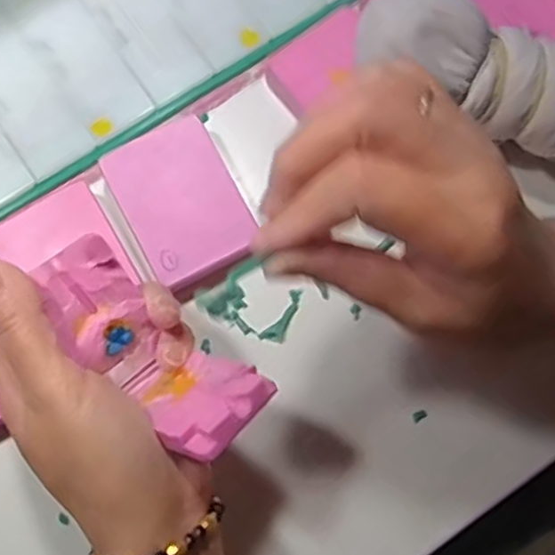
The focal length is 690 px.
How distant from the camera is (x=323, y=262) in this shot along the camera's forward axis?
234 millimetres

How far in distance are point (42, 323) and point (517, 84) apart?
23.5 centimetres

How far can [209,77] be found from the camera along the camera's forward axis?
38.0 cm

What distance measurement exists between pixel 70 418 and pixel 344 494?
15.7cm

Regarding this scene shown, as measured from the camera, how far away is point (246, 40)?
38.5 centimetres

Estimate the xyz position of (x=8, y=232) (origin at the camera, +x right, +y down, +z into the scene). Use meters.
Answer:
(-0.136, -0.023, 0.346)

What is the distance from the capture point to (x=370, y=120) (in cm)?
21.1

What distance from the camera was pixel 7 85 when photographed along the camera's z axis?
1.221 feet

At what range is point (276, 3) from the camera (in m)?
0.39

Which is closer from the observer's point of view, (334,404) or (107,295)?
(107,295)

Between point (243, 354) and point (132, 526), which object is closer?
point (132, 526)

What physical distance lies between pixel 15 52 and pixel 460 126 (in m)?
0.26

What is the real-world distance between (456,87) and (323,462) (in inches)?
7.50

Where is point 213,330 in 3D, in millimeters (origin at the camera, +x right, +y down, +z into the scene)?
(-34, 28, 359)

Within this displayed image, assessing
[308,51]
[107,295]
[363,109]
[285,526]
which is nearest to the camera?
[363,109]

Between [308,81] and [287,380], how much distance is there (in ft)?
0.53

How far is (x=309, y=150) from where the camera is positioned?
0.716 ft

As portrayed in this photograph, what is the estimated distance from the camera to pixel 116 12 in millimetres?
385

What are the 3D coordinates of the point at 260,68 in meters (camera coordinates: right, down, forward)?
(-0.010, -0.116, 0.385)

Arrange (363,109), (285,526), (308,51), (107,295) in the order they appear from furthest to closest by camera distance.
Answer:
(308,51)
(285,526)
(107,295)
(363,109)

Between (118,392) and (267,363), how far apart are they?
0.11 meters

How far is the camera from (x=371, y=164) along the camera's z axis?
0.21 metres

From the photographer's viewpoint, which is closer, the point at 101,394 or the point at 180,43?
the point at 101,394
